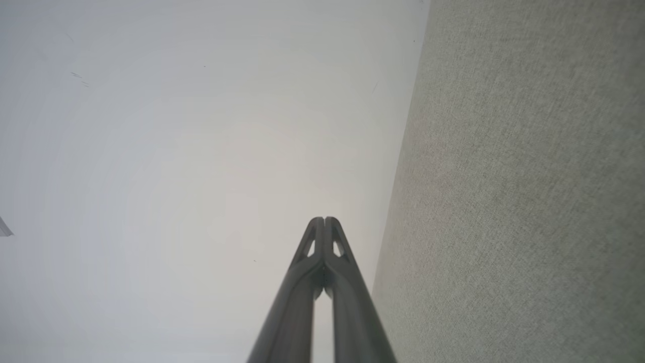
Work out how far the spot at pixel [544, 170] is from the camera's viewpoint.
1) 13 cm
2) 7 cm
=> 1)
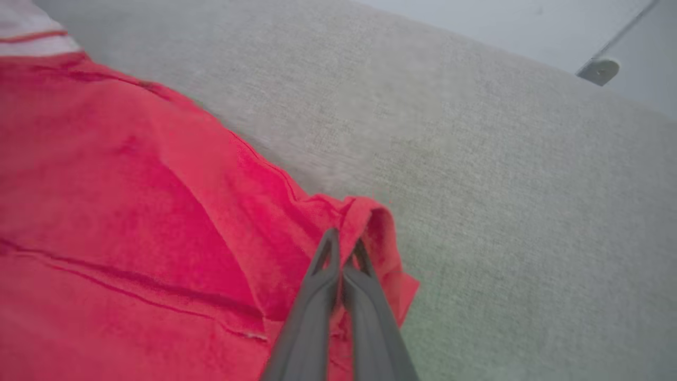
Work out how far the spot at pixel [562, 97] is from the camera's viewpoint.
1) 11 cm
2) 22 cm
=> 2)
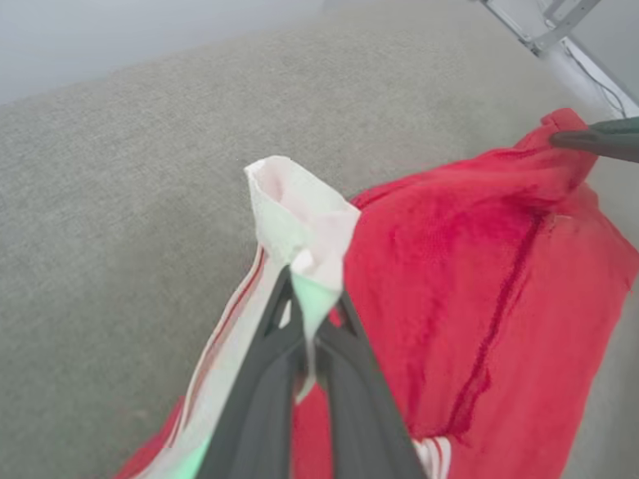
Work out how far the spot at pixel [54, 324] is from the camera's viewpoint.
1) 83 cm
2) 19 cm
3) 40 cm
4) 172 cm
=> 2)
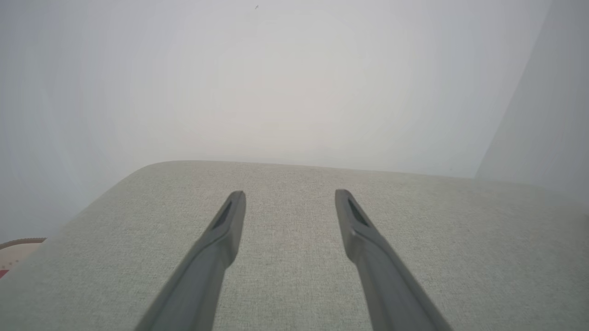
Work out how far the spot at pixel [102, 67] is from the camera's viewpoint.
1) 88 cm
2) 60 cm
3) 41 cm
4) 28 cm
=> 2)
